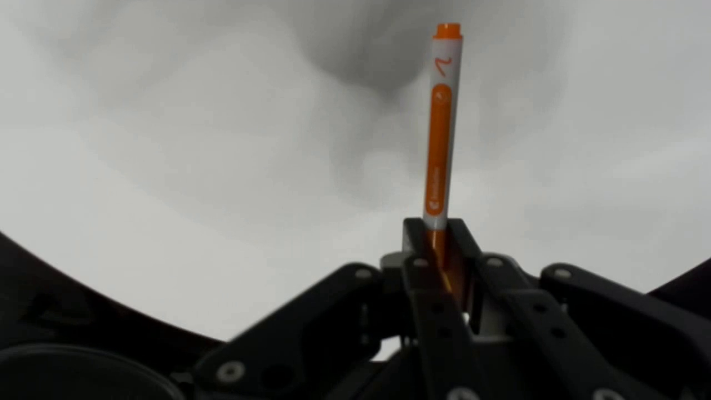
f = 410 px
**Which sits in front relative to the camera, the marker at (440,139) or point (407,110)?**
the marker at (440,139)

